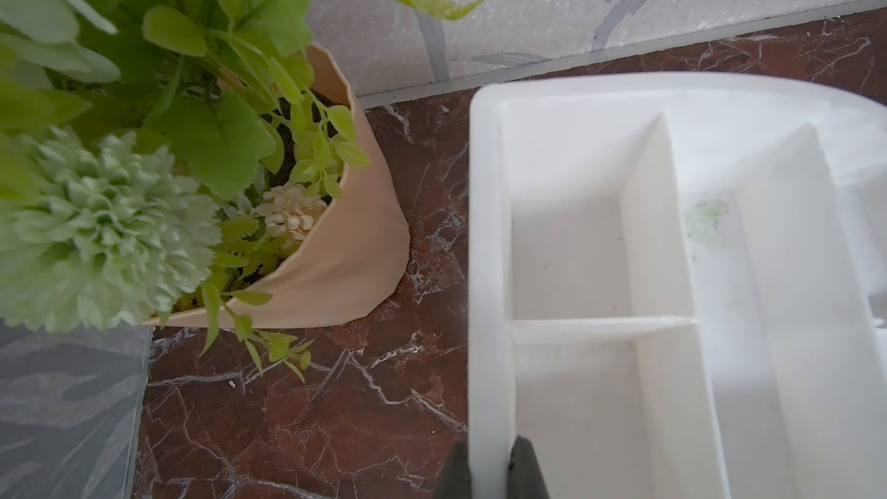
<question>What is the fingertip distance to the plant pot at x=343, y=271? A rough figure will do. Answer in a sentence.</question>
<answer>The distance from the fingertips to the plant pot at x=343, y=271 is 19 centimetres.</answer>
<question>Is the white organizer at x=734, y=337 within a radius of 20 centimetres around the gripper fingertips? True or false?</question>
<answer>true</answer>
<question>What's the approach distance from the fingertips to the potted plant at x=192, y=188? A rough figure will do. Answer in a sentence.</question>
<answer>In the gripper's forward direction, the gap from the tips to the potted plant at x=192, y=188 measures 6 centimetres.</answer>
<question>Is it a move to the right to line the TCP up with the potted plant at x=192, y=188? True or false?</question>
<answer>false</answer>
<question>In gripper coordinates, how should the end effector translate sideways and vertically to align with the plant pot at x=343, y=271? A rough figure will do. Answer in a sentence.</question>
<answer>To line the gripper up with the plant pot at x=343, y=271 in its own frame, it should move 10 centimetres left and 3 centimetres down.</answer>
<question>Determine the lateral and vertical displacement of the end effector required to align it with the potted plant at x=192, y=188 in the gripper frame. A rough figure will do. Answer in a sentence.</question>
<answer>The alignment correction needed for the potted plant at x=192, y=188 in the gripper's own frame is 11 centimetres left and 5 centimetres up.</answer>
